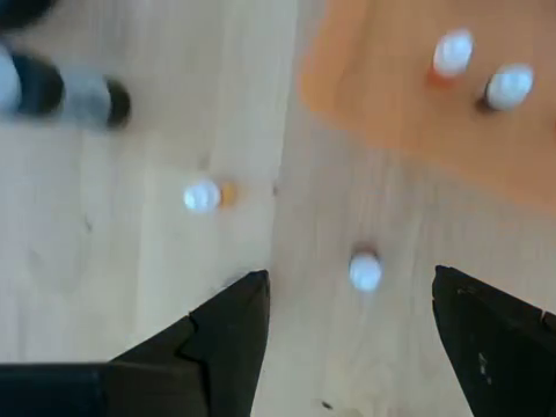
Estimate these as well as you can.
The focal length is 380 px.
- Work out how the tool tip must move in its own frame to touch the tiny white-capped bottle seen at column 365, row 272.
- right 19 millimeters; down 51 millimeters; forward 94 millimeters
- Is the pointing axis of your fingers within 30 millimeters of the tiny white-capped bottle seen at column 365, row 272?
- no
